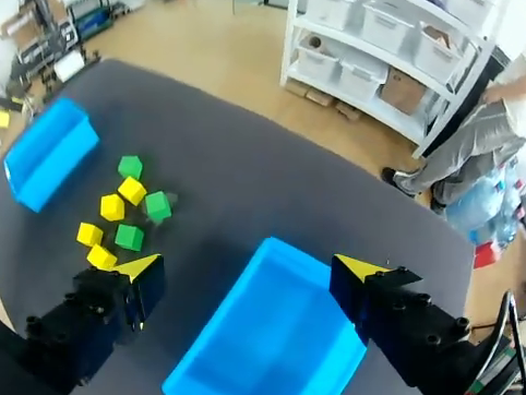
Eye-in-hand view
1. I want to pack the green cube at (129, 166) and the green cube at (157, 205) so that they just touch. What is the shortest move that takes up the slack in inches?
~2 inches
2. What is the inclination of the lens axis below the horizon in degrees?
~64 deg
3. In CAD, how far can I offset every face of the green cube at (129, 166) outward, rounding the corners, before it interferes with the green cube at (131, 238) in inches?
~3 inches
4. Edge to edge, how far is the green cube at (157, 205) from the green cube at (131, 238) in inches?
~1 inch
